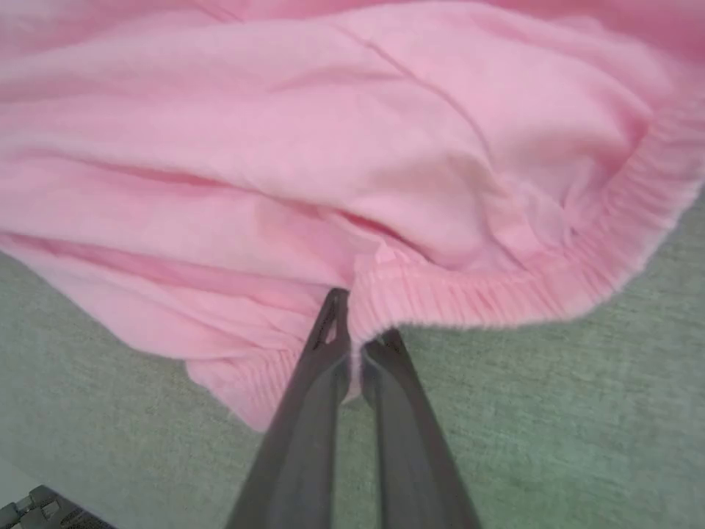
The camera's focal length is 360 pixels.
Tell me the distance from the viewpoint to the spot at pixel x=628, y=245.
Close to 0.08 m.
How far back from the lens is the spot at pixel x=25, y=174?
It's 0.13 m away.
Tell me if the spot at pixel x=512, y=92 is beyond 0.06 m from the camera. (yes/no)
Yes.
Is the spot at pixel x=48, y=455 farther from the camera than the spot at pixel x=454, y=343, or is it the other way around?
That would be the spot at pixel x=48, y=455.
